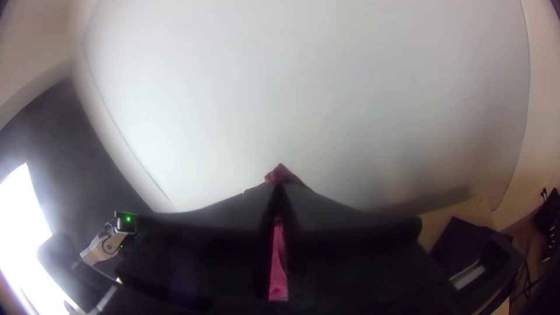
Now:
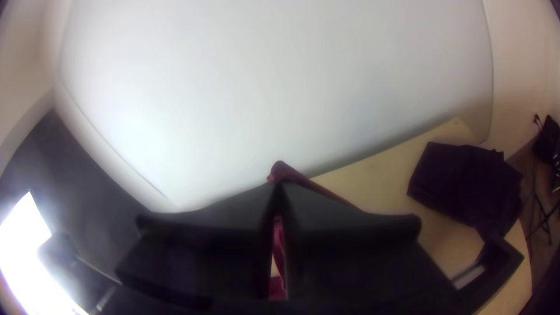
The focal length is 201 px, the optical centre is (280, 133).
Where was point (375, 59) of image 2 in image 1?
[428, 127]
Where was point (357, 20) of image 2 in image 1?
[424, 86]
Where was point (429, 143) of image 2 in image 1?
[452, 218]
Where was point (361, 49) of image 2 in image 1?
[419, 115]
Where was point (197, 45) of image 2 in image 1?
[248, 64]
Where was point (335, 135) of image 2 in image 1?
[366, 189]
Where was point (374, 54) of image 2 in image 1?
[428, 122]
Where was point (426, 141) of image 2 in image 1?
[449, 215]
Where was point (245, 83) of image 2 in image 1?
[292, 120]
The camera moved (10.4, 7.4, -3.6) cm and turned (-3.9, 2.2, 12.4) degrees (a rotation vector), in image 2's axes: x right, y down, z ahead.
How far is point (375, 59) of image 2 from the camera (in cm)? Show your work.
Same point in image 1: (428, 127)
Lens distortion: too large to triangulate
Depth ≈ 47.8 cm
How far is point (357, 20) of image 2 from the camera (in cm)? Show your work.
Same point in image 1: (424, 86)
Lens distortion: too large to triangulate
Depth ≈ 42.3 cm
